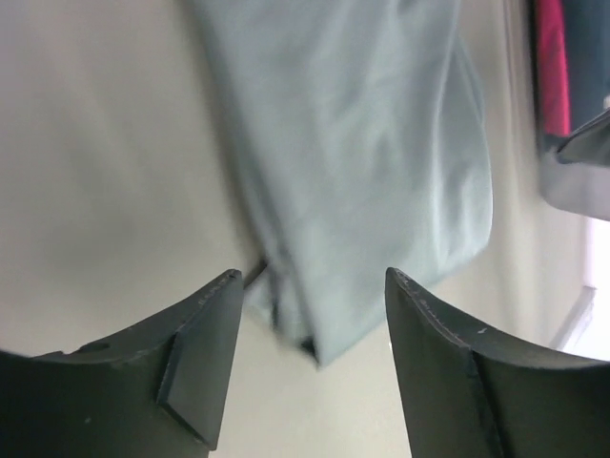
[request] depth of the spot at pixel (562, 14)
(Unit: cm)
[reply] It's about 35.4 centimetres away.
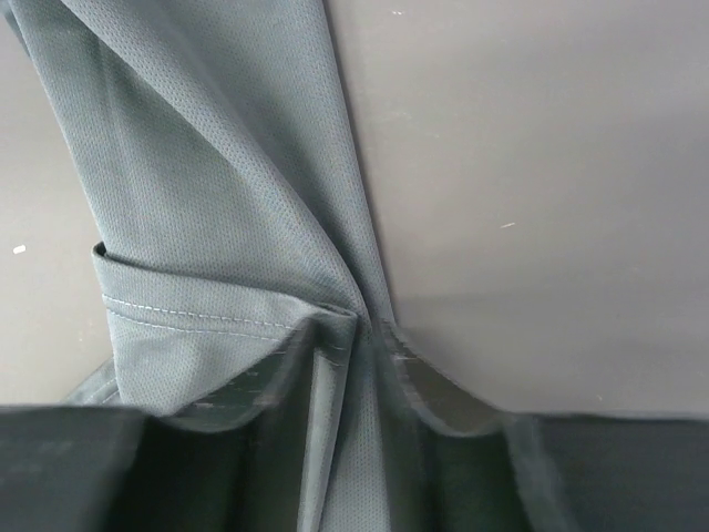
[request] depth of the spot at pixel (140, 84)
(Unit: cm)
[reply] It's about 15.3 centimetres away.
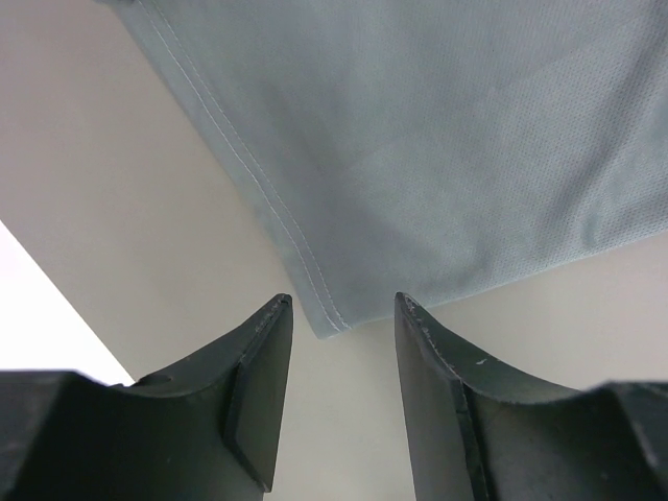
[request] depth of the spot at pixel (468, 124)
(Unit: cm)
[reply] It's about 17.2 centimetres away.
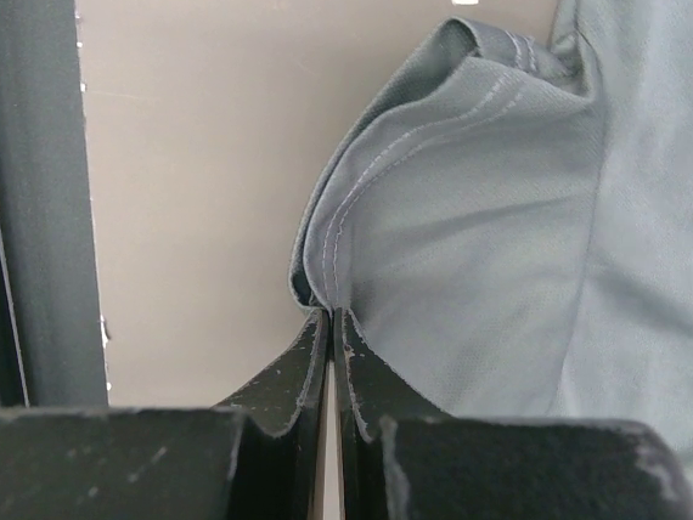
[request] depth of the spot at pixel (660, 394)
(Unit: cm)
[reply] It's about 21.9 centimetres away.
